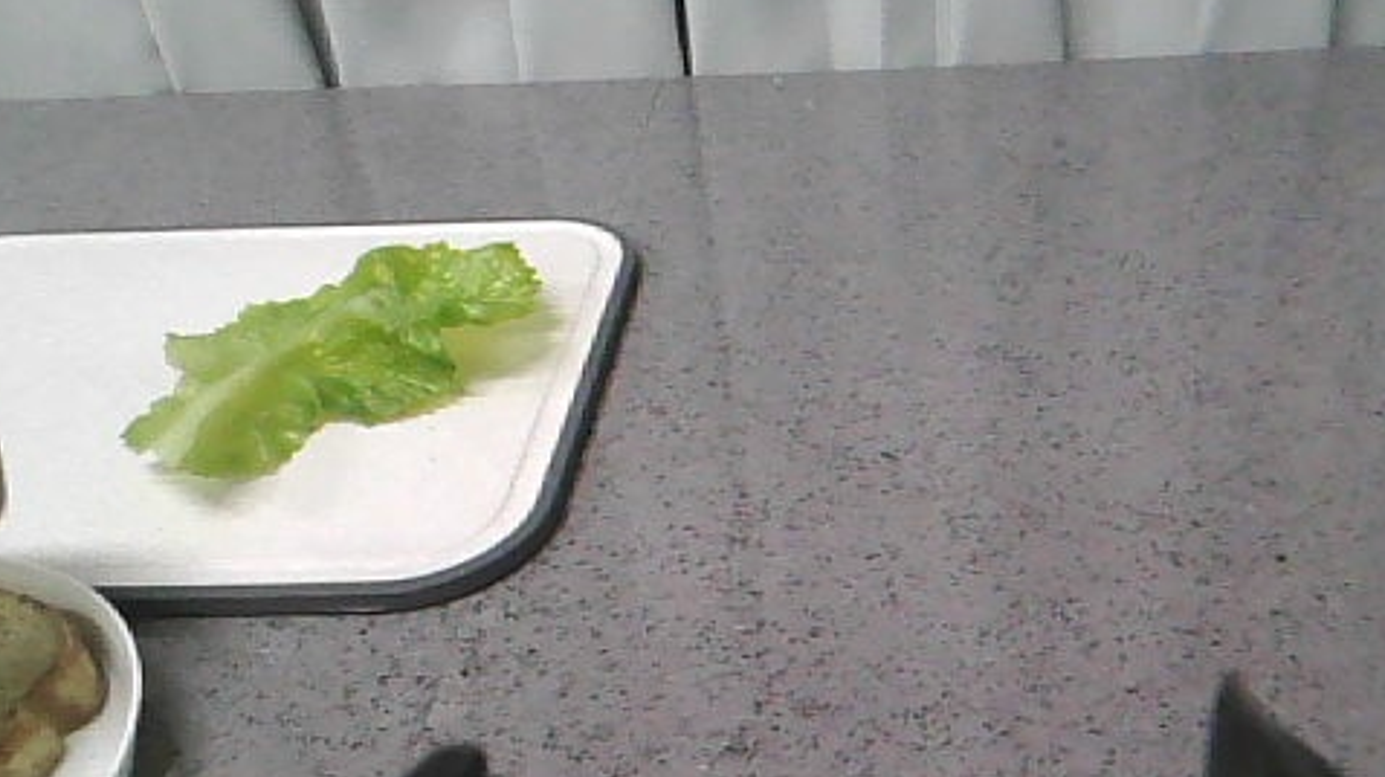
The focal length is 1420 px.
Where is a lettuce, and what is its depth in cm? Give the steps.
Position in the image: (354, 352)
Edges: (124, 440), (536, 275)
Size in pixels = sqrt((536 - 124)^2 + (440 - 275)^2) = 444 px
Physical size ≈ 14.9 cm
Distance = focal length * physical size / size in pixels = 1420 * 14.9 / 444 = 47.7 cm
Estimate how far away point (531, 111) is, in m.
0.739
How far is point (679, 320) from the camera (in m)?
0.551
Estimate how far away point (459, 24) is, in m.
0.770
